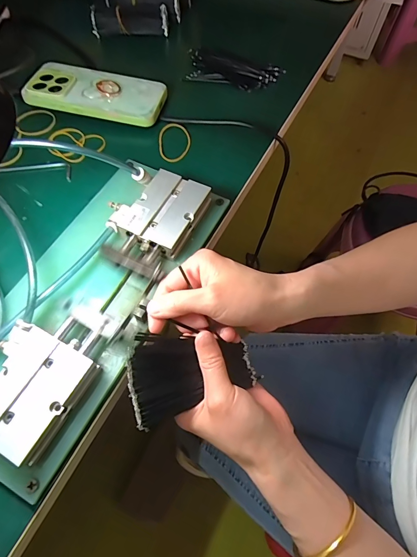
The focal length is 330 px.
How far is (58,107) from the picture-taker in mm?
374

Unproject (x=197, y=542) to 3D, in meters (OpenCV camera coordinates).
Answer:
(-0.026, 0.636, 0.796)

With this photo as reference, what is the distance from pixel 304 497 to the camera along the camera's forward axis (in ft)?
0.765

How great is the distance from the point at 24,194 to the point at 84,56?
242 mm

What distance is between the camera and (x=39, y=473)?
217mm

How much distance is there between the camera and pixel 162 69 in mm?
468

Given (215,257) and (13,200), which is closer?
(215,257)

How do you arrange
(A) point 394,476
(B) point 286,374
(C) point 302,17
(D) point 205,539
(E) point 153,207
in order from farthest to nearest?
(D) point 205,539 > (C) point 302,17 > (B) point 286,374 > (A) point 394,476 > (E) point 153,207

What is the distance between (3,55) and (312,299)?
50.5cm

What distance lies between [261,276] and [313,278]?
0.043m

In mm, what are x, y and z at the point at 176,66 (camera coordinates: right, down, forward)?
(-48, -316, 493)

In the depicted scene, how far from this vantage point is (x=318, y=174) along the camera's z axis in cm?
142.5

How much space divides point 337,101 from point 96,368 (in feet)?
6.624

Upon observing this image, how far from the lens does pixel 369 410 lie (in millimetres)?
438

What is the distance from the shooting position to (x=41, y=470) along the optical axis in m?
0.218

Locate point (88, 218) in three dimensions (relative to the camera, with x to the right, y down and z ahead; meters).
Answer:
(-0.115, -0.057, 0.316)

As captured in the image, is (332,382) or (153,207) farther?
(332,382)

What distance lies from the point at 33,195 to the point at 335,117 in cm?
198.8

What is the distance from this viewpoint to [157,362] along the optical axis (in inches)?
9.44

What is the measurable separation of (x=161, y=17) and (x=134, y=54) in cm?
5.9

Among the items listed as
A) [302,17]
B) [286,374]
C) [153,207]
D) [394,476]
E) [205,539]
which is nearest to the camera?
[153,207]

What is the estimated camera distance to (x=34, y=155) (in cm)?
36.4

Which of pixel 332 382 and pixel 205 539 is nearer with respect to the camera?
pixel 332 382
